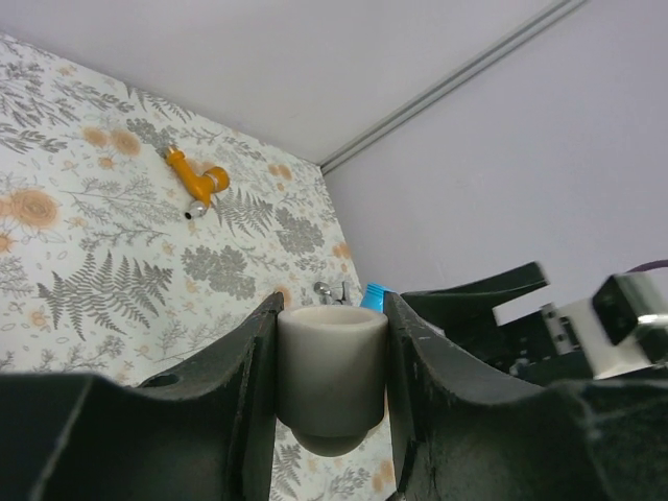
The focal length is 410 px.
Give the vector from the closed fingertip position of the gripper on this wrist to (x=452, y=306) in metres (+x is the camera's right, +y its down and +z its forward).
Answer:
(0.094, 0.025, 0.185)

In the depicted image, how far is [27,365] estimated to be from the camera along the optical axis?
363 mm

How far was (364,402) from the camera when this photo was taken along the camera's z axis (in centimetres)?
11.4

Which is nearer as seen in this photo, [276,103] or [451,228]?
[276,103]

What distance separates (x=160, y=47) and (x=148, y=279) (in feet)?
1.103

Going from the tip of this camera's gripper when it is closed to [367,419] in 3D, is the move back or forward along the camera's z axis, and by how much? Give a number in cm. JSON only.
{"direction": "back", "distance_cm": 3.4}

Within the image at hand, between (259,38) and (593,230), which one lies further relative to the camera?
(593,230)

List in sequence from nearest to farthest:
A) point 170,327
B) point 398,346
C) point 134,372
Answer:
point 398,346 → point 134,372 → point 170,327

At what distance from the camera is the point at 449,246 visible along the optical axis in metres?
0.875

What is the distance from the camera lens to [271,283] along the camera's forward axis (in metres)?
0.681

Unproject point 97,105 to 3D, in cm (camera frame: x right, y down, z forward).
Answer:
(-32.9, -19.7, 54.8)

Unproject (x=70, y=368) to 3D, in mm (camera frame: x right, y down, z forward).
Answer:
(-259, 113, 388)

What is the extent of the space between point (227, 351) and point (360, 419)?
45 millimetres

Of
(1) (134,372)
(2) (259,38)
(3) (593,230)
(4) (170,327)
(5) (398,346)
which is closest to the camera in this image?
(5) (398,346)

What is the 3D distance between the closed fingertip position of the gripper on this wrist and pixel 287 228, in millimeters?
650

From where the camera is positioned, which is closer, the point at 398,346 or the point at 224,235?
the point at 398,346

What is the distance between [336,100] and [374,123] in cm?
15.2

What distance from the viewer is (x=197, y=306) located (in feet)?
1.770

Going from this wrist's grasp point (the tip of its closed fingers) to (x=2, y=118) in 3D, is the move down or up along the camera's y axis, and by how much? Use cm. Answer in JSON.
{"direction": "up", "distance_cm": 16.4}

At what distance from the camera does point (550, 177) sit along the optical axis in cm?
78.2

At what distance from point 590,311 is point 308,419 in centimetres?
28.0

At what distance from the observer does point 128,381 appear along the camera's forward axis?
0.427 metres

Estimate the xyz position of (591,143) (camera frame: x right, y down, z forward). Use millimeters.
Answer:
(465, -200, 750)

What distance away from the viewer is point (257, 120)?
2.617 ft

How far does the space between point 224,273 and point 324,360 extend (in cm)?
51.9

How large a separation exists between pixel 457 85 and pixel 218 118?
1.672 feet

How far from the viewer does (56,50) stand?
530 millimetres
